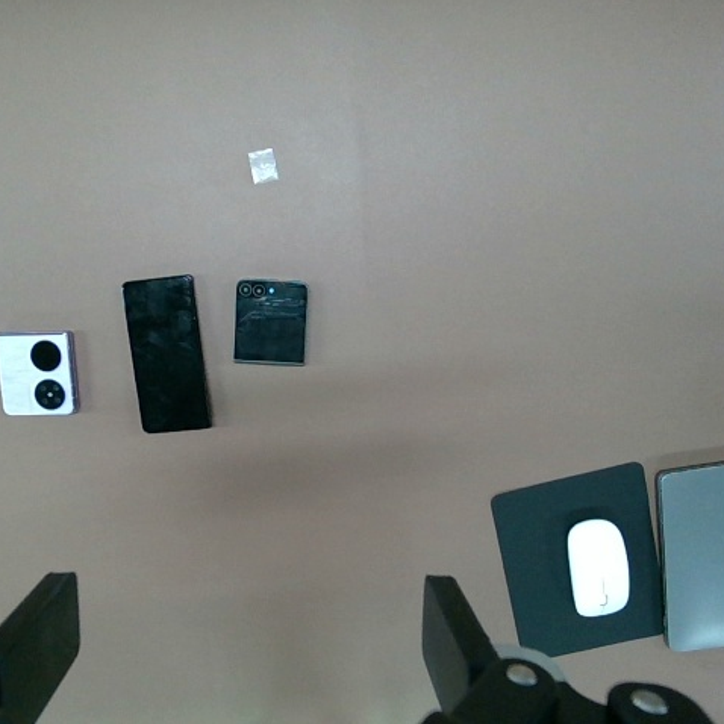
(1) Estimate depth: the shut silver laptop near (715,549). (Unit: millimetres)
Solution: 615 mm.
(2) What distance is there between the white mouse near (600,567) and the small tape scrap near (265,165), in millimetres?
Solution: 537 mm.
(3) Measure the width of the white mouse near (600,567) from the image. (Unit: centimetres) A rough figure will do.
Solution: 6 cm.
